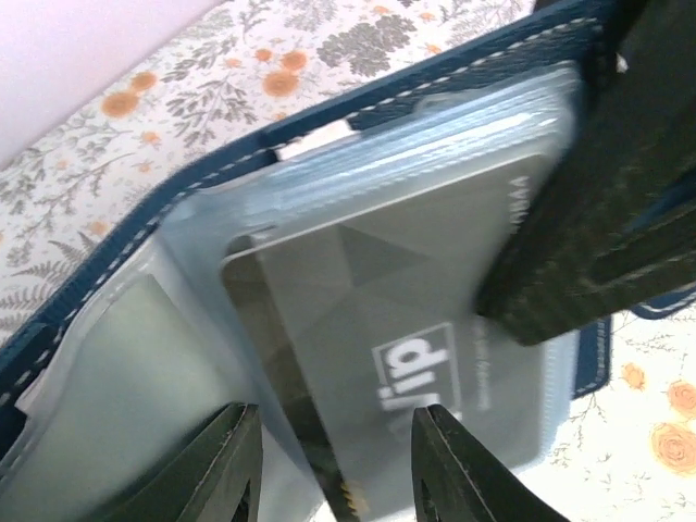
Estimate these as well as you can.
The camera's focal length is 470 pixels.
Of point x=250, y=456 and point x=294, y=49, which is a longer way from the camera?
point x=294, y=49

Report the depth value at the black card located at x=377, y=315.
8.2 centimeters

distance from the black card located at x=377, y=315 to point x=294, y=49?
54.9 centimeters

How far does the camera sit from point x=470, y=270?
8.1 centimeters

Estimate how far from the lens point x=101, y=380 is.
7.2 centimeters

